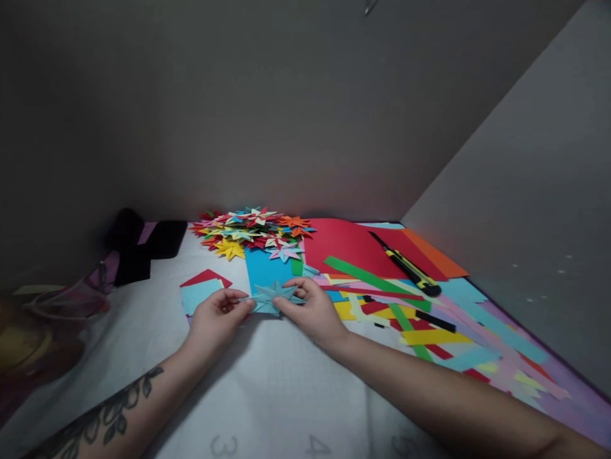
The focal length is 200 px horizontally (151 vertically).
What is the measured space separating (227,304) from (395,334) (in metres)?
0.280

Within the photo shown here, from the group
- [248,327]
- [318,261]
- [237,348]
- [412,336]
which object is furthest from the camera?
[318,261]

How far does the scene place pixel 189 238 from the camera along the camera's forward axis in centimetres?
46.3

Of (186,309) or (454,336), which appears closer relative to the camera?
(186,309)

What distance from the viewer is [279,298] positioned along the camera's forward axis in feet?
1.003

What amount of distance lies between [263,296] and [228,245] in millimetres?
195

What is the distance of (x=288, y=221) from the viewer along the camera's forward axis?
0.528m

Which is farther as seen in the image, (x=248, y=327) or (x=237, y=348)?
(x=248, y=327)

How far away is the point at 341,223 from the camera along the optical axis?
1.948ft

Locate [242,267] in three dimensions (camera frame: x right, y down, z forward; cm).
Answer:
(-13.8, 11.0, 41.3)

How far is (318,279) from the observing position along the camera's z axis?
0.418 m

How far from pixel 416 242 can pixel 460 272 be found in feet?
0.408

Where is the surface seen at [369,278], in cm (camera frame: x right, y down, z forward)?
(12.4, 13.4, 44.8)

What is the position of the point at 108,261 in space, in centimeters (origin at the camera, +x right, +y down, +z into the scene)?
(-42.5, 9.4, 35.3)

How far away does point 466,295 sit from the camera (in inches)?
18.70

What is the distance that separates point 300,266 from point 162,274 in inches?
11.33

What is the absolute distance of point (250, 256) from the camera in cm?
44.3

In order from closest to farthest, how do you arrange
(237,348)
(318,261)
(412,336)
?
(237,348)
(412,336)
(318,261)

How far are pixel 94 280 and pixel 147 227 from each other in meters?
0.215

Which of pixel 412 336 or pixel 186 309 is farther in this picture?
pixel 412 336

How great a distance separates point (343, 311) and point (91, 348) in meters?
0.399

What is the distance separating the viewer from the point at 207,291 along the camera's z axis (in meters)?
0.344

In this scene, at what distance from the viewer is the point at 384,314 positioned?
0.390m
